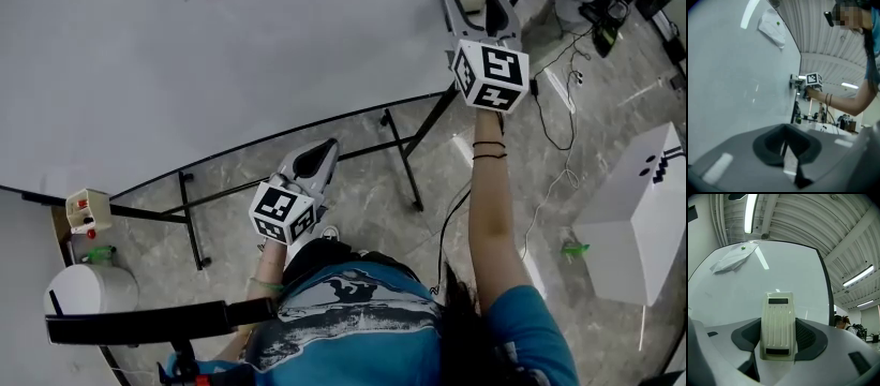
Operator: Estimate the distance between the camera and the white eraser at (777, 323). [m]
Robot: 0.077 metres.
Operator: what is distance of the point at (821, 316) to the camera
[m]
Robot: 0.118 metres.
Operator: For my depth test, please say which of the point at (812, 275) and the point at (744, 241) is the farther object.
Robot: The point at (744, 241).
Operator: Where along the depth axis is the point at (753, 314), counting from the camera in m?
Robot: 0.105 metres.
